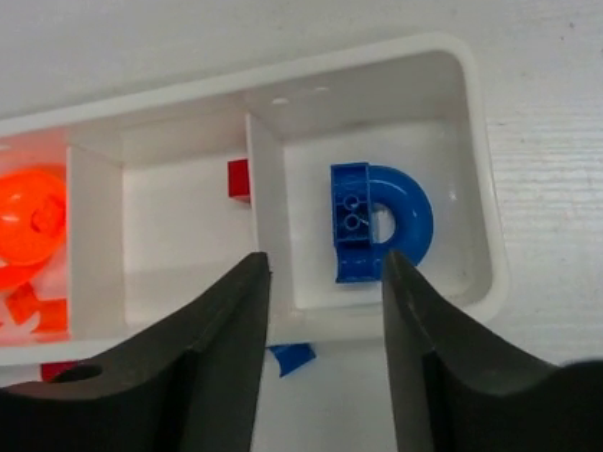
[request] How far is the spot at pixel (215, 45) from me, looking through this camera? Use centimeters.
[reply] 28 cm
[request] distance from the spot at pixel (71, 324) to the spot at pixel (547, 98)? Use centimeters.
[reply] 22 cm
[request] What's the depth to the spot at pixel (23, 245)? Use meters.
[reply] 0.29 m
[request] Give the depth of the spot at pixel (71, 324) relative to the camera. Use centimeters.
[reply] 25 cm
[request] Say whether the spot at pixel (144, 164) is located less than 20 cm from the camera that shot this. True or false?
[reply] False
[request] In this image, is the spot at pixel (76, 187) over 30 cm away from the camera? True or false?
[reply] False
